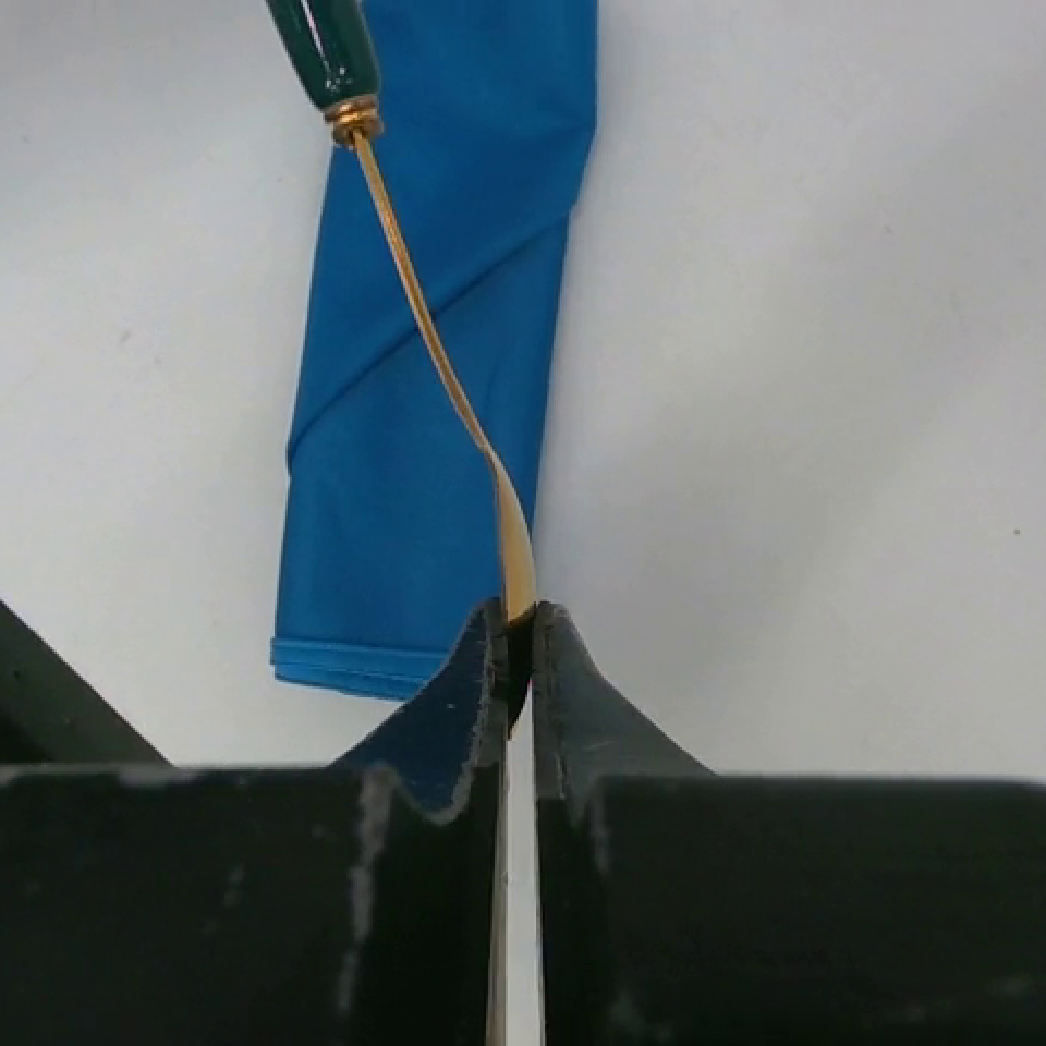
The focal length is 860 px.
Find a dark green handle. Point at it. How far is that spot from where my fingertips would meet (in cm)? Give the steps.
Where the fingertips would meet: at (521, 625), depth ≈ 14.9 cm
Dark green handle: at (327, 42), depth ≈ 11.6 cm
Ahead = object depth - fingertip depth = 11.6 - 14.9 = -3.3 cm
Right of the fingertips ≈ -2.6 cm
Down from the fingertips ≈ -8.3 cm
Total distance = √(ahead² + right² + down²) = √((-3.3)² + (-2.6)² + (-8.3)²) = 9.3 cm
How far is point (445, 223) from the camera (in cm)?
29.0
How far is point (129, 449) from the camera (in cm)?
29.7
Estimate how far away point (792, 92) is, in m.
0.307
